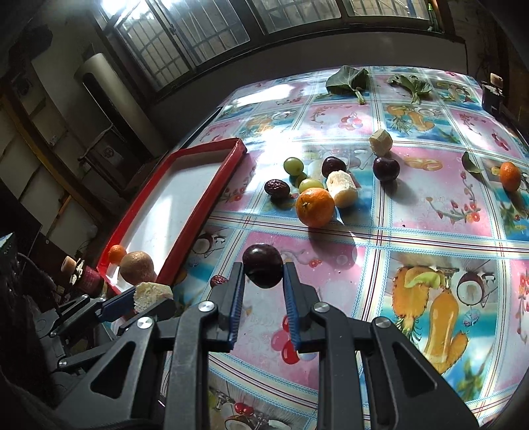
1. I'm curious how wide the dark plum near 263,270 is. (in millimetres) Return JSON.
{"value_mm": 24}
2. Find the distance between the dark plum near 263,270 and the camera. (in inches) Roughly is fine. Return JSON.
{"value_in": 5}
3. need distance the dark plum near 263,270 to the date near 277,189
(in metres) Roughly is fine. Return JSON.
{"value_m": 0.13}
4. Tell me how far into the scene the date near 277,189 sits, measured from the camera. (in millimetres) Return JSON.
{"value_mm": 225}
